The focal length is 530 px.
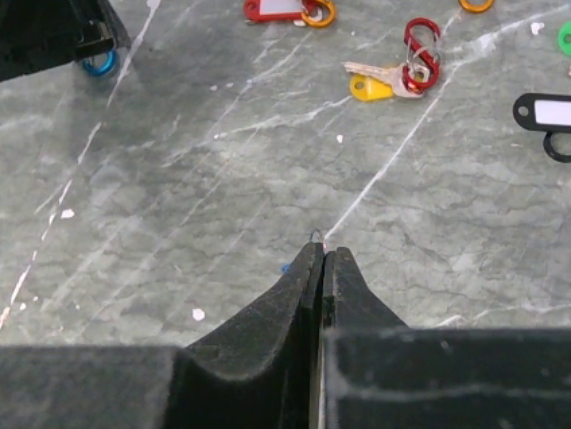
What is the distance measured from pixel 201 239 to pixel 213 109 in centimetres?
8.6

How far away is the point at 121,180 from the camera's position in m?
0.35

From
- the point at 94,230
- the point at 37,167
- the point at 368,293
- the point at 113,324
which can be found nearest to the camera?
the point at 368,293

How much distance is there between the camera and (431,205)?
29.3 cm

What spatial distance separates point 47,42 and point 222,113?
10.5 cm

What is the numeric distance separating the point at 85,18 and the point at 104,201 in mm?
113

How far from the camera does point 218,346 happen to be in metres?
0.08

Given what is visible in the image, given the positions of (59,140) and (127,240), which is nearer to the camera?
(127,240)

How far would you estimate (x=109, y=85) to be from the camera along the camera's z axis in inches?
14.67

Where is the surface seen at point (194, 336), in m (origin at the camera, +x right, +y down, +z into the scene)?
(-0.050, 0.068, 0.307)

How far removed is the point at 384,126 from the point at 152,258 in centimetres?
15.9

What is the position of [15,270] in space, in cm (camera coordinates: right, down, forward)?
(-16.5, 3.4, 34.8)

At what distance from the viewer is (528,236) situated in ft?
0.90

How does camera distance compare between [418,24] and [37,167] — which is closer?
[418,24]

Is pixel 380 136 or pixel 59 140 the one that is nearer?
pixel 380 136

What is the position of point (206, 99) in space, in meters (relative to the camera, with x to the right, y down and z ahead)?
(-0.051, -0.075, 0.351)

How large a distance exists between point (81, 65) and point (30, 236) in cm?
12.3

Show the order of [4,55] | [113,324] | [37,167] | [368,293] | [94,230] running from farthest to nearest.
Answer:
[37,167], [94,230], [113,324], [4,55], [368,293]

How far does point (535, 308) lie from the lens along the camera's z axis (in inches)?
10.40

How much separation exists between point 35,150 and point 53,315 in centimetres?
11.3

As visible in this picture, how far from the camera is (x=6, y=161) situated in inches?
14.75

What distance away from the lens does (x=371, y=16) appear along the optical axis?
1.111ft

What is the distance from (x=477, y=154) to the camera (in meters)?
0.29
